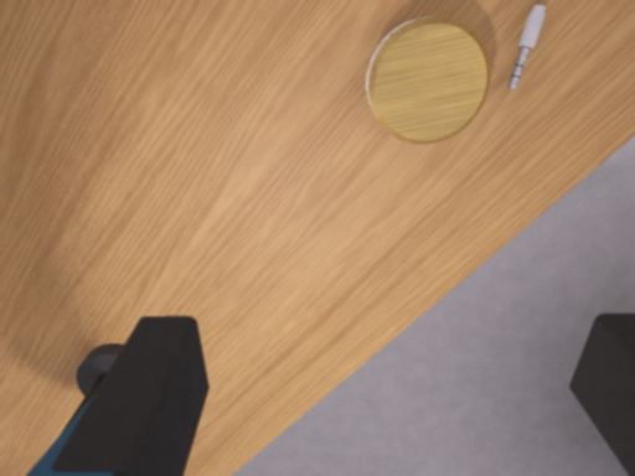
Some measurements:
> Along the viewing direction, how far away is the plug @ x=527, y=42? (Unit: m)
0.30
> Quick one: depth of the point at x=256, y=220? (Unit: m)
0.38
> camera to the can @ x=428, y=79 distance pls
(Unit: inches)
11
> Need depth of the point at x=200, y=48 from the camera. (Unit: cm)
32
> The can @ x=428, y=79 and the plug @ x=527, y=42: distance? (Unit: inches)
3
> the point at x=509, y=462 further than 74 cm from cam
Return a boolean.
true
